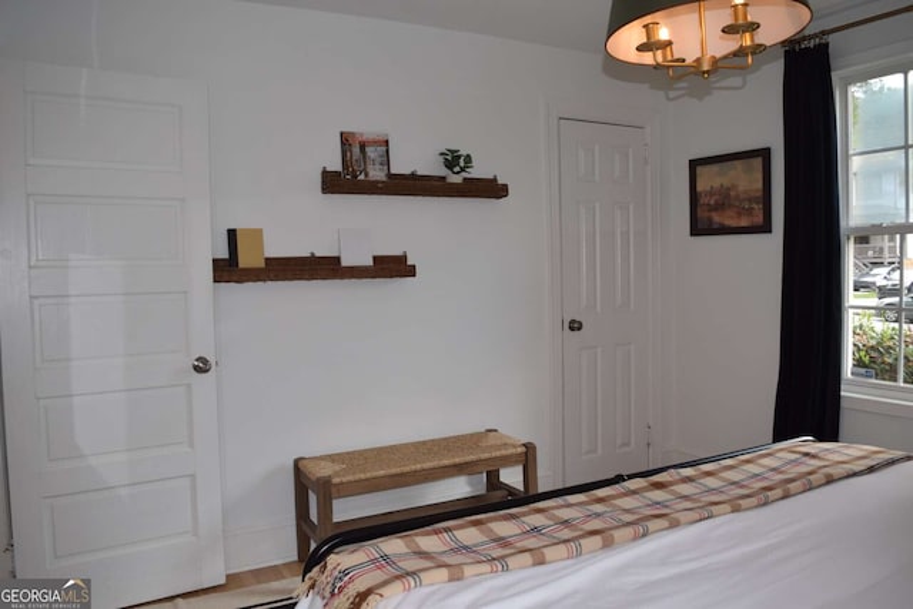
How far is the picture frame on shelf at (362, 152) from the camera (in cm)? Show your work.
Edges: (340, 155), (389, 155)
True span ~ 23.9 cm
Apparent span = 389 - 340 = 49 px
Focal length ~ 690 px
Depth = focal length * true span / apparent span = 690 * 23.9 / 49 = 336.6 cm
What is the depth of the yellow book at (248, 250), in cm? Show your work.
Edges: (246, 227), (246, 268)
True span ~ 18.0 cm
Apparent span = 268 - 227 = 41 px
Depth = focal length * true span / apparent span = 690 * 18.0 / 41 = 302.9 cm
